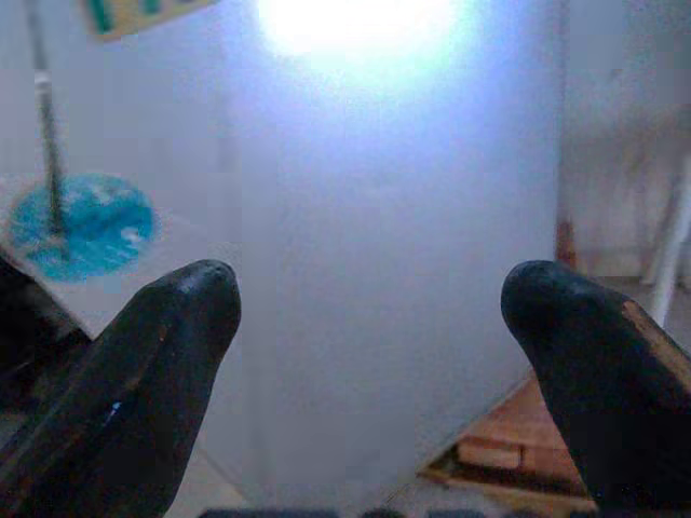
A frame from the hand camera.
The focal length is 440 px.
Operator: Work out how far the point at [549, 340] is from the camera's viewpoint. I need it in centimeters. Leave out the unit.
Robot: 8.6
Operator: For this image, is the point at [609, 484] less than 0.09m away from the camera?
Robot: yes
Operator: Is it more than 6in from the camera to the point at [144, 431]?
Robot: no
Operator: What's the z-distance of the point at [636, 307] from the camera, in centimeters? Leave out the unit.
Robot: 7.7
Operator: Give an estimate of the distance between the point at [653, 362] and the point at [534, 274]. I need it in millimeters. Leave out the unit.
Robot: 34
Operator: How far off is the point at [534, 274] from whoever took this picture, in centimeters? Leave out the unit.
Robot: 9.7
